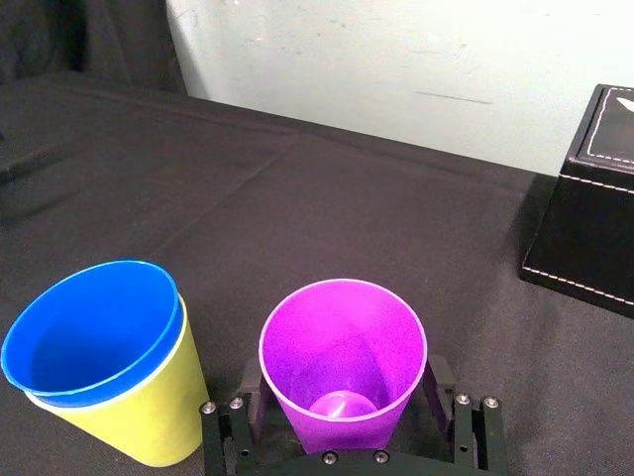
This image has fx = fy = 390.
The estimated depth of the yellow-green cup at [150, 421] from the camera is 15.6 cm.
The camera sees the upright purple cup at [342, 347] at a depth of 18.6 cm.
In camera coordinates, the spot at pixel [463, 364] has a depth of 22.9 cm.
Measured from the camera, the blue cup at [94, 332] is 18.2 cm away.
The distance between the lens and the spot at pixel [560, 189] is 22.3 cm.
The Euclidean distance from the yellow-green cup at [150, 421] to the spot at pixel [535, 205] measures 33.0 cm.
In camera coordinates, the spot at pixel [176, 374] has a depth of 15.5 cm.
